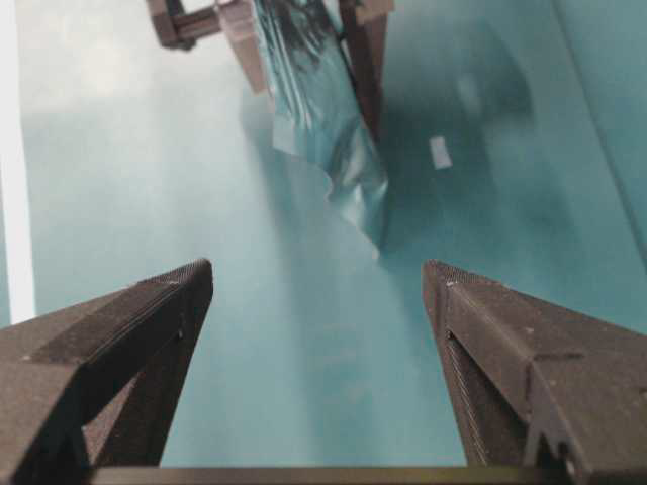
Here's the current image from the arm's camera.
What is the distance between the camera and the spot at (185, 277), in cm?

13.7 cm

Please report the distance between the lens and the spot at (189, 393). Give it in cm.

35.6 cm

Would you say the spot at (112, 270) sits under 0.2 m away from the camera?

no

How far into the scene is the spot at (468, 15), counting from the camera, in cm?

38.7 cm

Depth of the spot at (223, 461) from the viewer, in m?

0.345 m

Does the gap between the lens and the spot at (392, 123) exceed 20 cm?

yes

